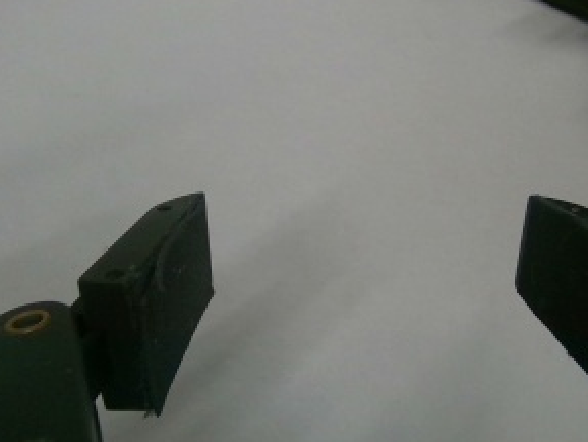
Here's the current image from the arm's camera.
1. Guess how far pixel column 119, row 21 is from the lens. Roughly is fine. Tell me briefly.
About 201 millimetres.
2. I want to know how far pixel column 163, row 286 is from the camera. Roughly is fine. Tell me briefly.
Depth: 78 millimetres.
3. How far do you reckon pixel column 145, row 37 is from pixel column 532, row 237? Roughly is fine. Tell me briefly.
Estimated: 181 millimetres.
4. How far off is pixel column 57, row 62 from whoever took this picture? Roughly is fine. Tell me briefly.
Pixel column 57, row 62 sits about 180 millimetres away.
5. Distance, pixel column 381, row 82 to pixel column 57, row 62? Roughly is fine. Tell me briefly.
Roughly 151 millimetres in a straight line.
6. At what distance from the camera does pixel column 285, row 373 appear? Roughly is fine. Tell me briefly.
About 145 millimetres.
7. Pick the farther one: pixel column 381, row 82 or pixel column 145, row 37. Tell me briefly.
Probably pixel column 381, row 82.
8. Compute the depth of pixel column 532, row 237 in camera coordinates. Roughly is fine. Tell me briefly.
Close to 93 millimetres.
